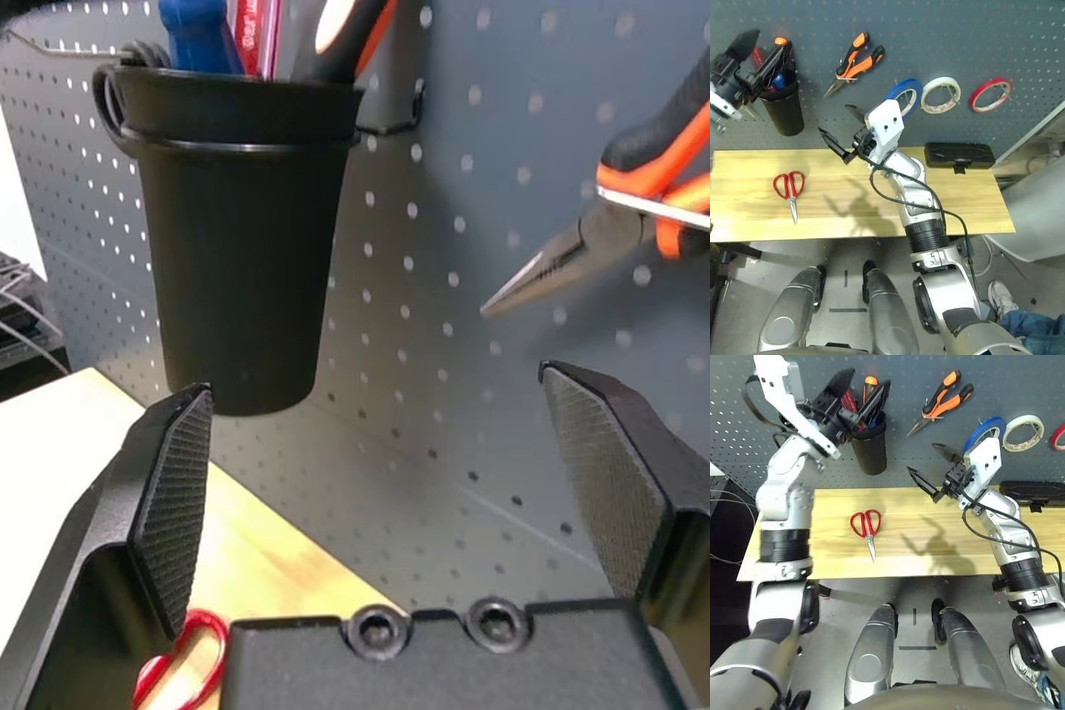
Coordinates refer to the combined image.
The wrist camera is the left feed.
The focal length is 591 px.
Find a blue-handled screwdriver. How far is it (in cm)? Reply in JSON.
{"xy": [202, 30], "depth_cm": 19.4}
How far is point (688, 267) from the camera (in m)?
0.191
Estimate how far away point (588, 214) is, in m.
0.184
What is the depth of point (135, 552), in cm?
8.7
